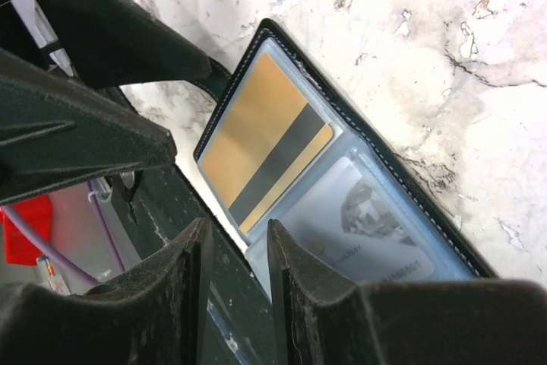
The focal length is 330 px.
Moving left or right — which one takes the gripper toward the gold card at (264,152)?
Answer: Right.
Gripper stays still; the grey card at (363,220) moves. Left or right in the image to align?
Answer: Left.
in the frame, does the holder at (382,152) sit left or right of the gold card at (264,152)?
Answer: Right.
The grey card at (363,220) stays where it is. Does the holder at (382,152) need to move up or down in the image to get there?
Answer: Down.
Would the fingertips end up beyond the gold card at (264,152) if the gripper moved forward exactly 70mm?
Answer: Yes.
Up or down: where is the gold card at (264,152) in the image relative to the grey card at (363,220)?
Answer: Up.
